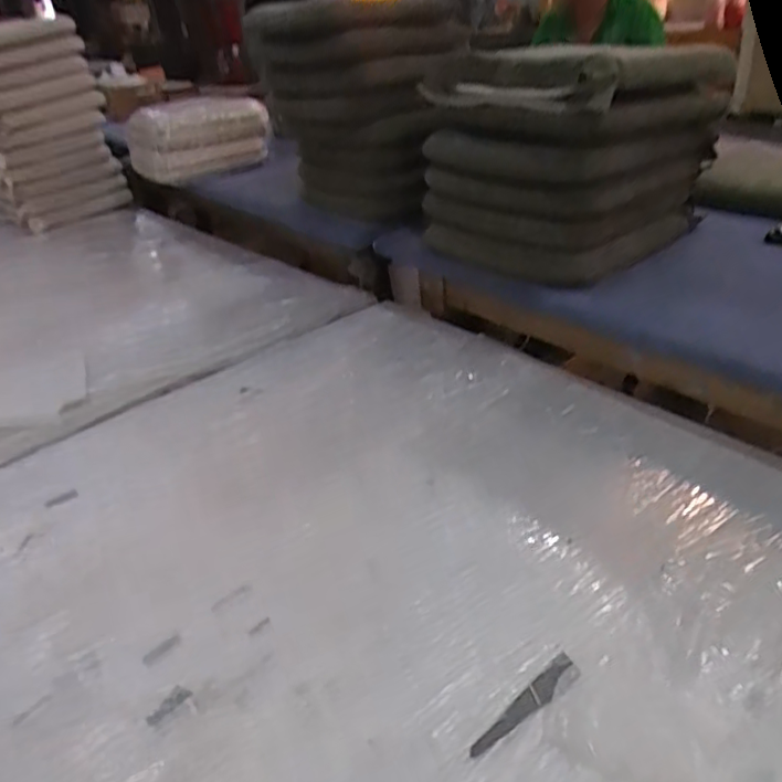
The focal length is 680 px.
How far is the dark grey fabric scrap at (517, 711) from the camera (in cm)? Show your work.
Opposite edges: (571, 660), (473, 758)
Real span ≈ 14.8 cm
Span in the image = √((571 - 473)² + (758 - 660)²) = 139 px
Distance from the camera = focal length · real span / span in the image = 680 · 14.8 / 139 = 72.4 cm
